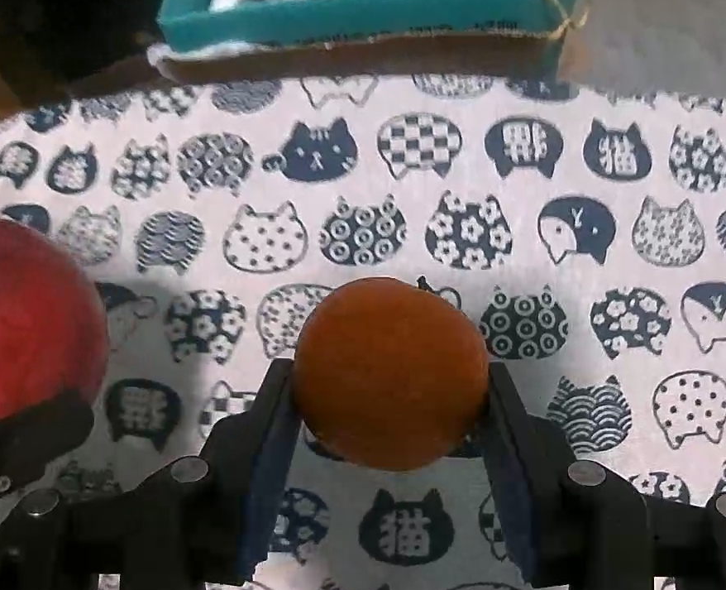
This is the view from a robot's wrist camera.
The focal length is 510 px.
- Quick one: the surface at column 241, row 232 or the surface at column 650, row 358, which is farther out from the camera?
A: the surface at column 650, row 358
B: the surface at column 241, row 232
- B
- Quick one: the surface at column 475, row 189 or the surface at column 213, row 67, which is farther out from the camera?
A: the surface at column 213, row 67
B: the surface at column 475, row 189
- A
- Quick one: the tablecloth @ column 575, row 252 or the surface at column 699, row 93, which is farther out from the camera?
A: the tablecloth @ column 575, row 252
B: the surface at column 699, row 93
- B
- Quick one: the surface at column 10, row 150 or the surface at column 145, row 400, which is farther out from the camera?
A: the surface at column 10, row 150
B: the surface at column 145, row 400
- A
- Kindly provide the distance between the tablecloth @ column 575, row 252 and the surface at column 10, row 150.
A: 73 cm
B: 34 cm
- B
